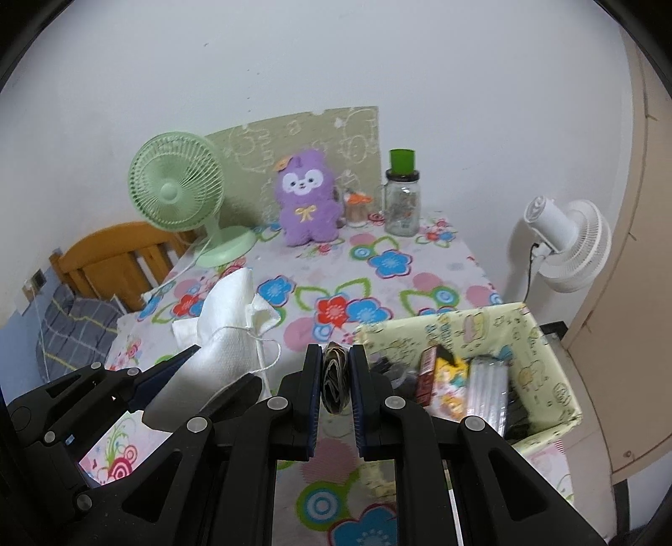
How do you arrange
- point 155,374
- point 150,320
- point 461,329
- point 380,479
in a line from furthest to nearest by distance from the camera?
point 150,320, point 461,329, point 380,479, point 155,374

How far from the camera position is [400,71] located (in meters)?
0.42

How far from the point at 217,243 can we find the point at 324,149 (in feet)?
1.13

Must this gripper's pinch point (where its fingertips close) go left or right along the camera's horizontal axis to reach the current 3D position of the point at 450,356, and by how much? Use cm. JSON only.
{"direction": "right", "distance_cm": 11.4}

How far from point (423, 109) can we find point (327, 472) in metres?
0.71

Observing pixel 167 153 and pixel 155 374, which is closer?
pixel 155 374

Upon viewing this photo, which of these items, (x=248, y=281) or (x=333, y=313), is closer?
(x=248, y=281)

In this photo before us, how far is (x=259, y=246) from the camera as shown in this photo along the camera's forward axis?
0.59 metres

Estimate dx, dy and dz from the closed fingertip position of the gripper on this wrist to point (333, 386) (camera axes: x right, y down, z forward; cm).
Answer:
(-0.1, 0.8, -1.8)

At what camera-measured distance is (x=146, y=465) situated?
0.144ft

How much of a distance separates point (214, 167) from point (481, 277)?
0.53 m

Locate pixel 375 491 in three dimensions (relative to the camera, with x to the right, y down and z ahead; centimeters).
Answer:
(2.7, 13.1, 12.7)

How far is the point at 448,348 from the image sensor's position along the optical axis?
260 mm

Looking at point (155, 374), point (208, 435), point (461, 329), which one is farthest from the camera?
point (461, 329)

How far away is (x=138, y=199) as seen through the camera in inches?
15.60

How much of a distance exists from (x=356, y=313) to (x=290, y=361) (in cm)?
12.3

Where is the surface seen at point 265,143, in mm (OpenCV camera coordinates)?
(-167, -354, 547)

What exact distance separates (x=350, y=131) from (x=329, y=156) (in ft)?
0.27

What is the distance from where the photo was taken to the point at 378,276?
0.45 m

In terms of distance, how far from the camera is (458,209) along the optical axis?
25.56 inches

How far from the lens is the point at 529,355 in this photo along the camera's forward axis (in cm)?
20.8

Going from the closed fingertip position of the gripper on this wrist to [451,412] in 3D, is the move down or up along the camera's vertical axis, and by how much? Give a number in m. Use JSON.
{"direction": "down", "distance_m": 0.073}

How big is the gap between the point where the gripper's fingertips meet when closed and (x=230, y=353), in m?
0.05

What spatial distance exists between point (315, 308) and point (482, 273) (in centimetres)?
31.5

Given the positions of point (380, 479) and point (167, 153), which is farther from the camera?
point (167, 153)

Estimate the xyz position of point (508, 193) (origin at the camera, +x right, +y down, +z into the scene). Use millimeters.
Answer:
(514, -277, 600)

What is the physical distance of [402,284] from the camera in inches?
16.90
